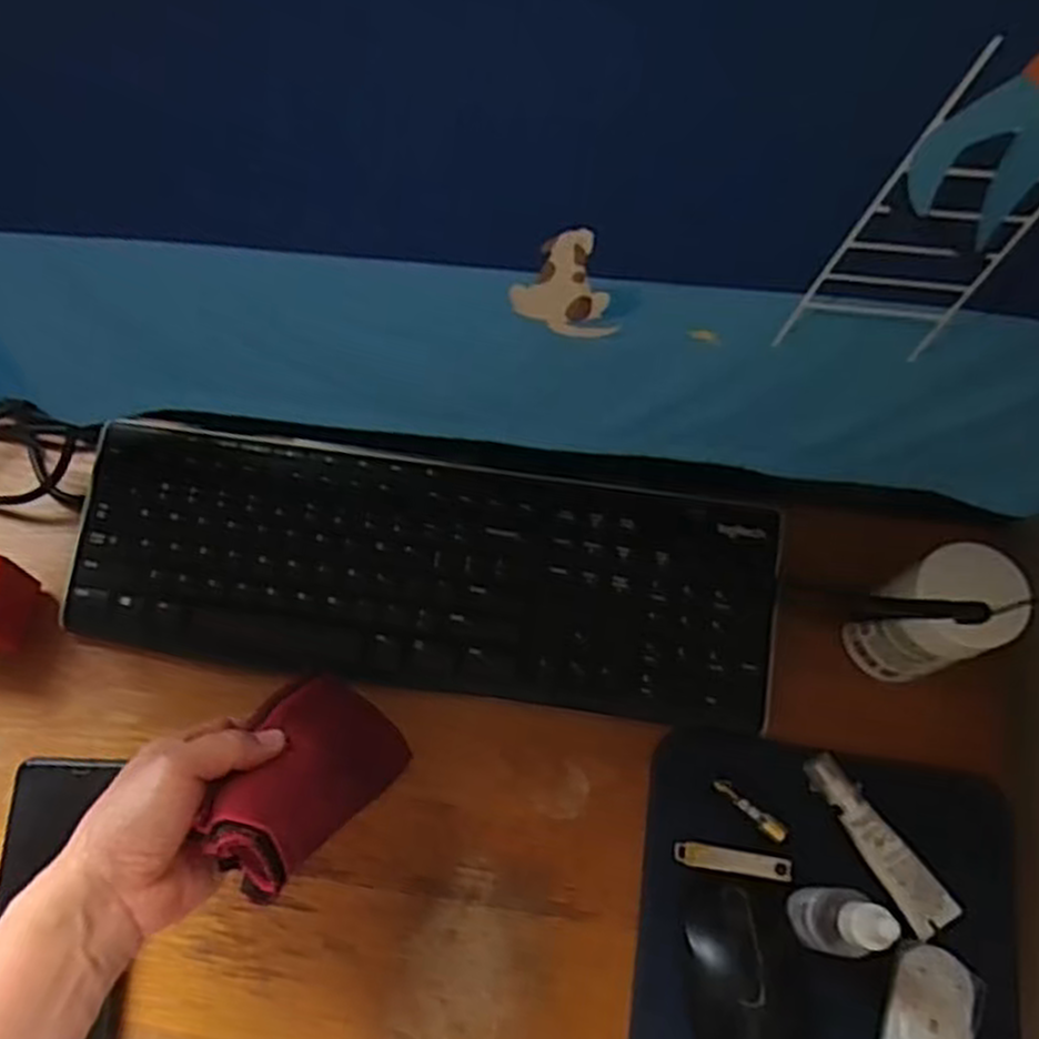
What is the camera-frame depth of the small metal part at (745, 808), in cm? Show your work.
Edges: (716, 779), (785, 842)
Physical span parallel to the image plane ~ 5.3 cm
Apparent span = sqrt((785 - 716)**2 + (842 - 779)**2) = 93 px
Focal length ~ 890 px
Distance from the camera = focal length * physical span / apparent span = 890 * 5.3 / 93 = 50.7 cm
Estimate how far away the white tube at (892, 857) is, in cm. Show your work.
Edges: (820, 754), (944, 929)
Physical span parallel to the image plane ~ 12.0 cm
Apparent span = sqrt((944 - 820)**2 + (929 - 754)**2) = 214 px
Distance from the camera = focal length * physical span / apparent span = 890 * 12.0 / 214 = 49.9 cm
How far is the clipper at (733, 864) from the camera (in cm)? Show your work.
Edges: (673, 851), (792, 872)
Physical span parallel to the image plane ~ 6.7 cm
Apparent span = sqrt((792 - 673)**2 + (872 - 851)**2) = 121 px
Distance from the camera = focal length * physical span / apparent span = 890 * 6.7 / 121 = 49.3 cm
